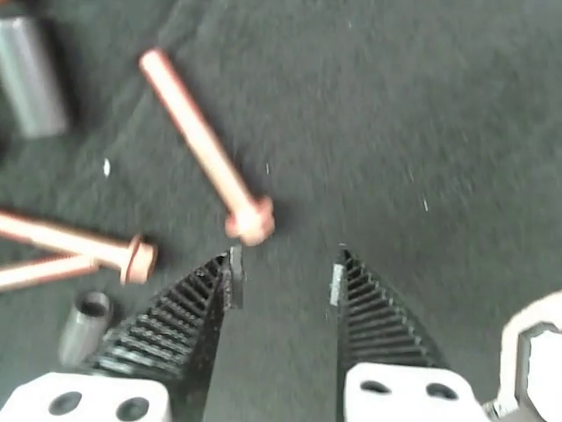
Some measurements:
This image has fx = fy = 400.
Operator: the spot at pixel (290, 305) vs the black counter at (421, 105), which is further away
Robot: the spot at pixel (290, 305)
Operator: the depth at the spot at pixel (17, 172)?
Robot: around 151 mm
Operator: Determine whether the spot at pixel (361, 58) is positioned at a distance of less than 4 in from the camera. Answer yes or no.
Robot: no
